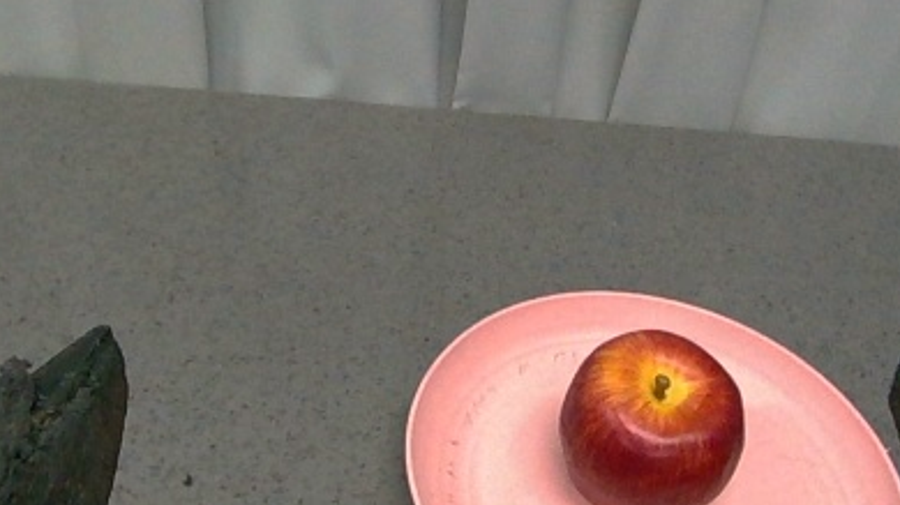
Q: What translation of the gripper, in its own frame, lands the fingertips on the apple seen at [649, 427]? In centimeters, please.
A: Right: 8.7 cm / down: 20.8 cm / forward: 20.3 cm.
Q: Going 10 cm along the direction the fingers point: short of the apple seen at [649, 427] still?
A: Yep.
